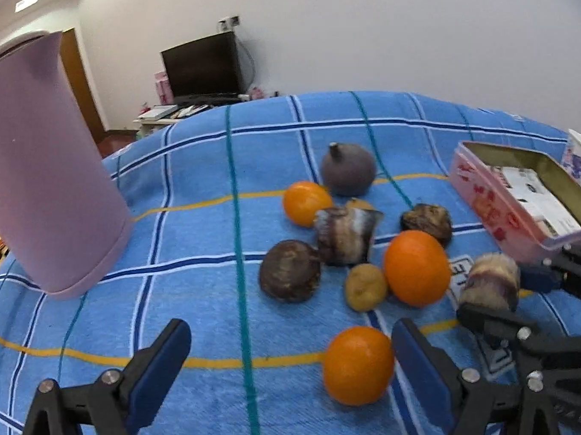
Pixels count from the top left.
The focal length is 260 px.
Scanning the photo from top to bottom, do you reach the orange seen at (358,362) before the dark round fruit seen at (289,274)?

no

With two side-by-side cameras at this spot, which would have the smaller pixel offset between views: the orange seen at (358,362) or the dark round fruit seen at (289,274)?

the dark round fruit

